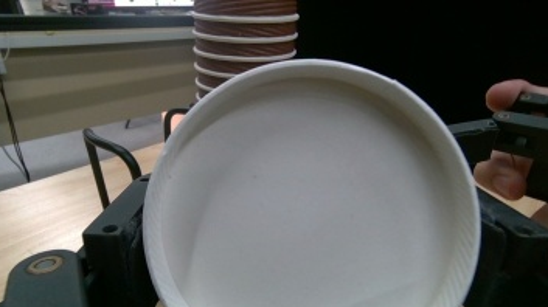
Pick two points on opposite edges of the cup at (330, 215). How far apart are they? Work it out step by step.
Actual span ~ 7.1 cm
Opposite edges: (145, 215), (478, 215)
Span in pixels = 478 - 145 = 333 px
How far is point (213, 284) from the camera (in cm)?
8.1
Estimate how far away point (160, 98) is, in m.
1.73
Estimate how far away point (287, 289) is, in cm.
8.1
